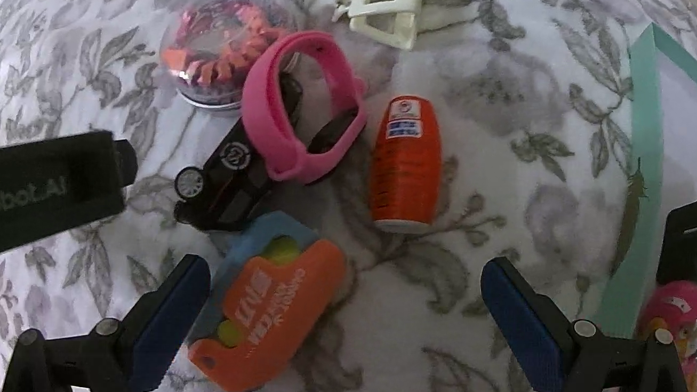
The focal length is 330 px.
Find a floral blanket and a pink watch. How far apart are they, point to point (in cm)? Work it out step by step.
Floral blanket: pixel (406, 383), depth ≈ 10.7 cm
Pink watch: pixel (270, 130), depth ≈ 10.2 cm
Difference in the image plane ≈ 10.9 cm
Depth difference = 10.7 - 10.2 = 0.5 cm
Distance = sqrt(difference in the image plane^2 + depth difference^2) = sqrt(10.9^2 + 0.5^2) = 10.9 cm
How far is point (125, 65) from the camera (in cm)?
17.1
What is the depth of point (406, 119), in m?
0.126
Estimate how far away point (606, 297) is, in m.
0.107
